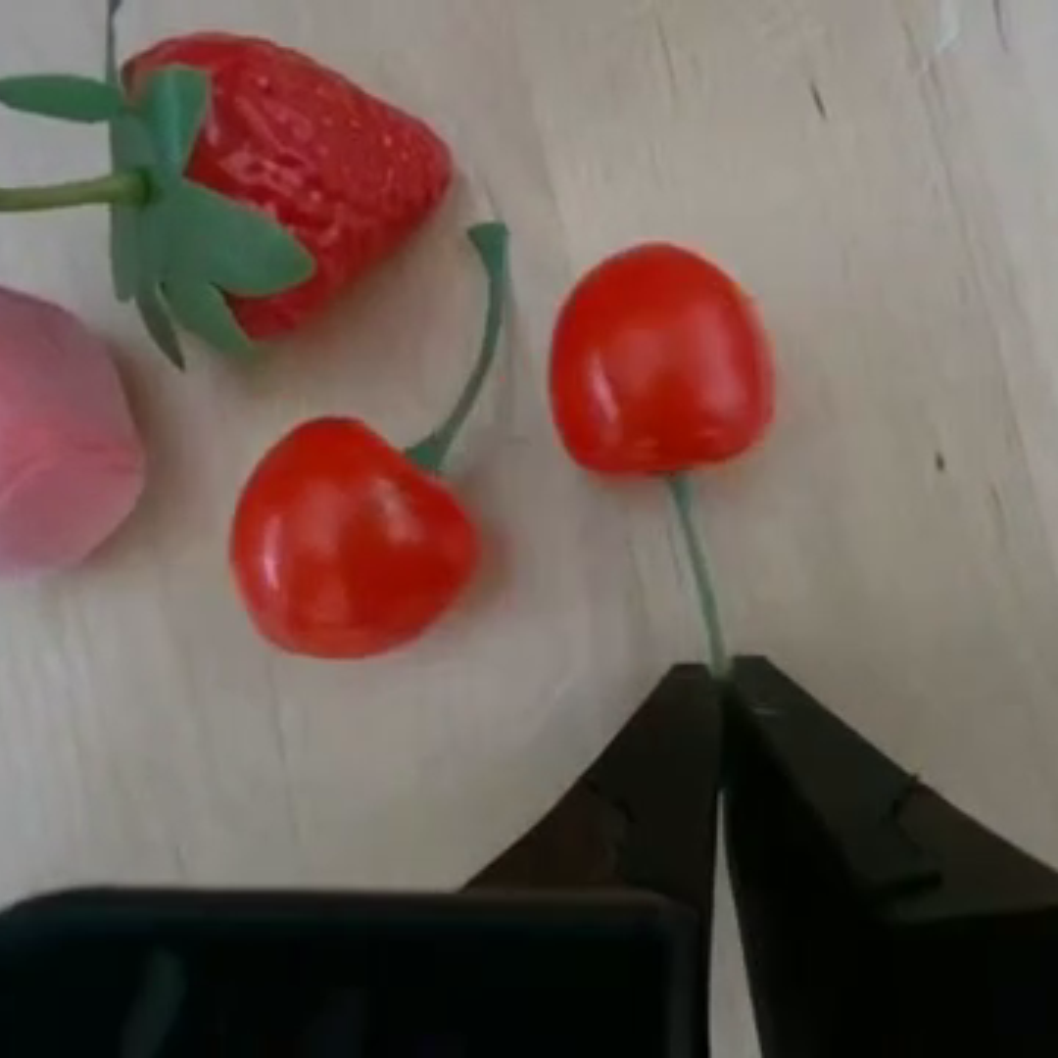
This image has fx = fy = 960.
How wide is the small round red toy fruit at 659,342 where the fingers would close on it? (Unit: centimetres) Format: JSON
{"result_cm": 2.2}
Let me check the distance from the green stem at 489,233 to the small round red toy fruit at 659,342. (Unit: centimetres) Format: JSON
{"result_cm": 3.3}
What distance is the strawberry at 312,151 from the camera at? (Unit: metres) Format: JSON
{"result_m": 0.094}
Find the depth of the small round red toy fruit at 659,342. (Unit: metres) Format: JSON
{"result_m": 0.095}
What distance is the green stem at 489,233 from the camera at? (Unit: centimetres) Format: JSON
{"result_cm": 11.5}
